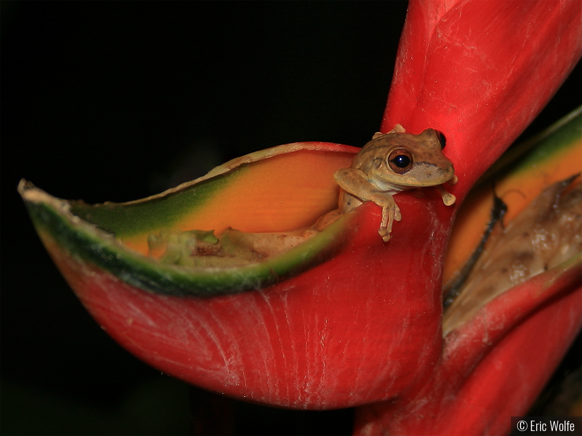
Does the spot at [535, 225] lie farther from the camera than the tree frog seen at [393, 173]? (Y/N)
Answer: Y.
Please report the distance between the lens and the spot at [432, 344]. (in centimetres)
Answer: 16.8cm.
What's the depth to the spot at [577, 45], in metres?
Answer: 0.167m.
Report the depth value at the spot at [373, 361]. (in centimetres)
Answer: 15.9cm.
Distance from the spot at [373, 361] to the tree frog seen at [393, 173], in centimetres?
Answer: 4.0cm.
